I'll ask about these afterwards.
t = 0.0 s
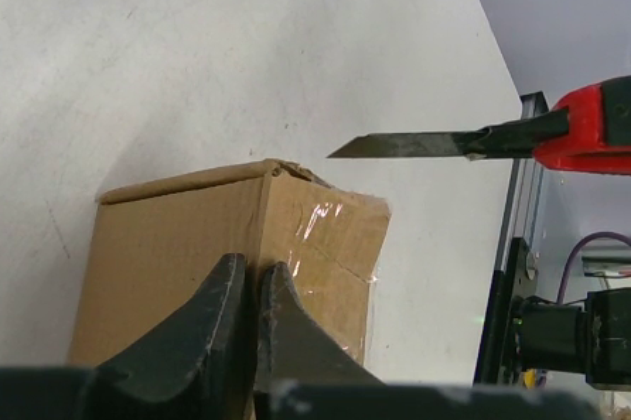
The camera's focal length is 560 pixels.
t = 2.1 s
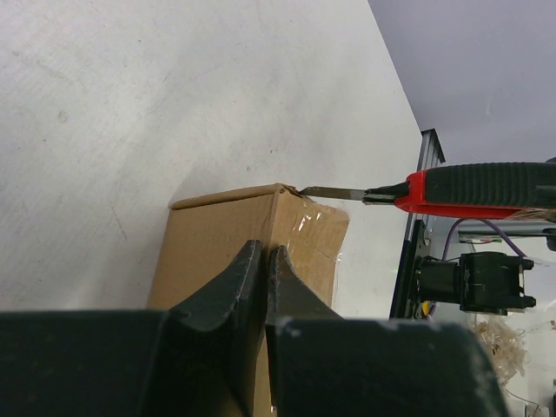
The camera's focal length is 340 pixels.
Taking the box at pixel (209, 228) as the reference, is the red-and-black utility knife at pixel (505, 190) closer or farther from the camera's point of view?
Closer.

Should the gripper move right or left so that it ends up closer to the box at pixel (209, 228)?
Left.

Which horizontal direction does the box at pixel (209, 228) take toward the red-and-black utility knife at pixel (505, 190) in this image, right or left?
Right.

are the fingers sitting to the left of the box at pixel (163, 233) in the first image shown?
No.

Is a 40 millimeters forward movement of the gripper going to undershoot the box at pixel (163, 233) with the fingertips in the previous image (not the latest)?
No.

